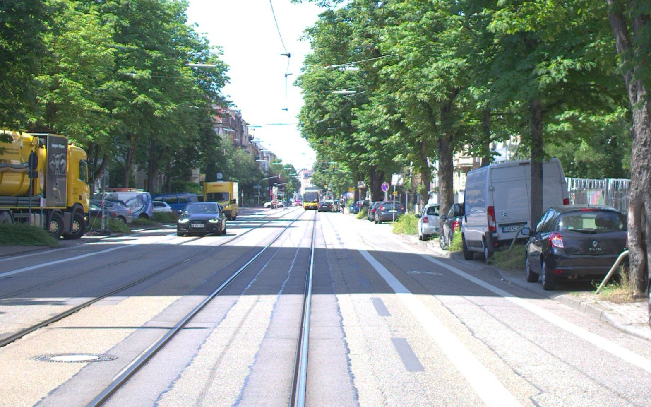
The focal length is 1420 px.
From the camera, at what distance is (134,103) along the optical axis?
71.0m

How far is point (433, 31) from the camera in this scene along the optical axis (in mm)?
41719

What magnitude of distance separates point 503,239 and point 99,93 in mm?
41543

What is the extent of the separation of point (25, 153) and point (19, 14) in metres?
8.12

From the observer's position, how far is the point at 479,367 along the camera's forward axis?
12860 millimetres

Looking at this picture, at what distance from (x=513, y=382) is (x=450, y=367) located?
1070 millimetres

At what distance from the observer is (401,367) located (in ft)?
41.9

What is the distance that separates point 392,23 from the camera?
49691mm

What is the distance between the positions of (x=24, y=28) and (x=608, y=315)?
95.9 feet

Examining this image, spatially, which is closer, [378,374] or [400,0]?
[378,374]

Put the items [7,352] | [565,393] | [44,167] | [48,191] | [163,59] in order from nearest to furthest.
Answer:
[565,393] → [7,352] → [44,167] → [48,191] → [163,59]

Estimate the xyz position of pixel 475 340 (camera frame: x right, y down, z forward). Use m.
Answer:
(1.64, 1.49, 15.42)

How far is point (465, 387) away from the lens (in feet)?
37.5

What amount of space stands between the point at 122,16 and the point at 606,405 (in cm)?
6369

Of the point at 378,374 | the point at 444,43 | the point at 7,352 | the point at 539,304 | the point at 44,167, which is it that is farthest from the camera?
the point at 44,167

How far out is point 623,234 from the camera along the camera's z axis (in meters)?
24.3

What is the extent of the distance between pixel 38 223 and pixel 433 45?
14.2 metres

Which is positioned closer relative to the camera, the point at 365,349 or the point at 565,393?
the point at 565,393

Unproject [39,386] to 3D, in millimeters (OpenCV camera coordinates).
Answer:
(-2261, 1435, 11189)

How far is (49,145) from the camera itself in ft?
166

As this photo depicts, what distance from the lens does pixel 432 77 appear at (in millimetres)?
42525

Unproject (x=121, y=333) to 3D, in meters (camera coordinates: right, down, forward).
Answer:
(-2.23, 1.42, 15.52)

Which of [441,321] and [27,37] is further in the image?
[27,37]
